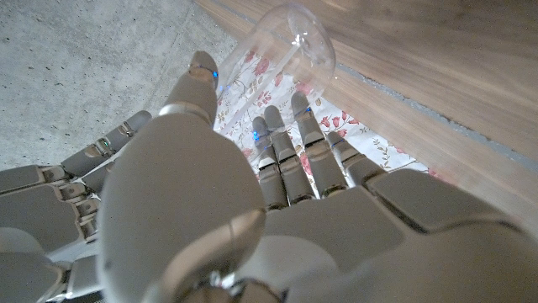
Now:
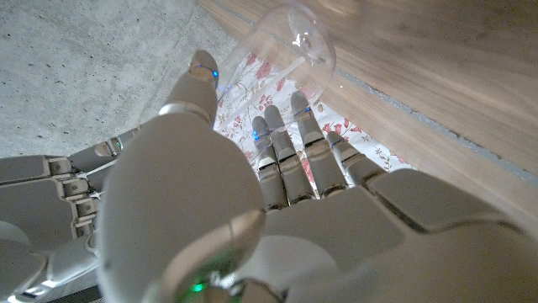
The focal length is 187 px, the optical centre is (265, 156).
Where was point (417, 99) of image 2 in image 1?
[408, 85]
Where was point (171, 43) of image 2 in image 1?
[168, 42]
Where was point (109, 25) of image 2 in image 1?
[106, 26]
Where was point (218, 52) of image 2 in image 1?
[215, 50]
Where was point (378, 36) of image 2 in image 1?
[366, 23]
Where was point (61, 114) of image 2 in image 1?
[62, 115]
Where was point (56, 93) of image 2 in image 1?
[56, 96]
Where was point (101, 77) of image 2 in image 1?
[100, 77]
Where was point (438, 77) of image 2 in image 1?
[425, 61]
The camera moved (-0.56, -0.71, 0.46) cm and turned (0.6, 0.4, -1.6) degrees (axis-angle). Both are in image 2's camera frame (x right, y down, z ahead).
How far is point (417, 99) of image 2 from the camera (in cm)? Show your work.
Same point in image 1: (408, 85)
Lens distortion: small, but non-square pixels can throw off triangulation
Depth: about 17.0 cm
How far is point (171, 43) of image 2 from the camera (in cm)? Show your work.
Same point in image 1: (168, 42)
Lens distortion: small, but non-square pixels can throw off triangulation
Depth: about 63.0 cm
